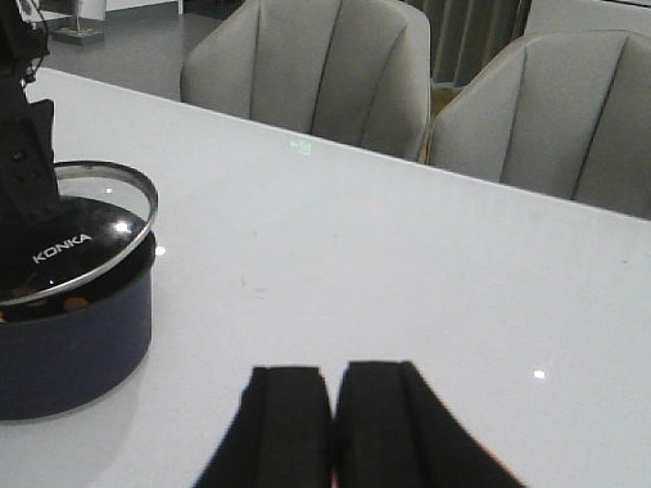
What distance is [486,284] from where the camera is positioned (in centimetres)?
61.2

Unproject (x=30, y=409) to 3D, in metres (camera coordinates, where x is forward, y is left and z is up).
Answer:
(0.406, 0.188, -0.105)

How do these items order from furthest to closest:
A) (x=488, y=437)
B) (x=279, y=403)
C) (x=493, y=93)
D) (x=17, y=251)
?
(x=493, y=93) → (x=488, y=437) → (x=17, y=251) → (x=279, y=403)

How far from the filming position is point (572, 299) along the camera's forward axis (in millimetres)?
603

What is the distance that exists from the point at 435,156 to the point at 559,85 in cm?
22.7

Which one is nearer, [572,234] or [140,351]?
[140,351]

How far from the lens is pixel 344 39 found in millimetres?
1148

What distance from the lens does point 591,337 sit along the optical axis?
0.554 m

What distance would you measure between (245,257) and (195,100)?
63.4cm

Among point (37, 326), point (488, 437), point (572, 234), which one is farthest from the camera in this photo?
point (572, 234)

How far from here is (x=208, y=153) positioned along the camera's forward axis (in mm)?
834

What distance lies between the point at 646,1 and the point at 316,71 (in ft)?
6.486

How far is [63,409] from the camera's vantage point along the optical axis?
16.48 inches

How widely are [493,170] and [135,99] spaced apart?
1.948ft

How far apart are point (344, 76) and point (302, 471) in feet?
3.687

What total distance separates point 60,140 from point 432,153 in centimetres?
55.7

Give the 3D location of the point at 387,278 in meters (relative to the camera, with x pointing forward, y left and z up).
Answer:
(0.608, -0.060, -0.033)

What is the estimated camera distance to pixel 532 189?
1059mm

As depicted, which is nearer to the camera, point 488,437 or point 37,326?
point 37,326

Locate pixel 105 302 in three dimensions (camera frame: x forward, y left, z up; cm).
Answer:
(39.3, 13.6, -3.6)

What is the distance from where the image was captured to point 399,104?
104.9 cm

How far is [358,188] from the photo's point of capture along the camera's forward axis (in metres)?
0.783

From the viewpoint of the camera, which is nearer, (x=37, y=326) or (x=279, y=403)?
(x=279, y=403)
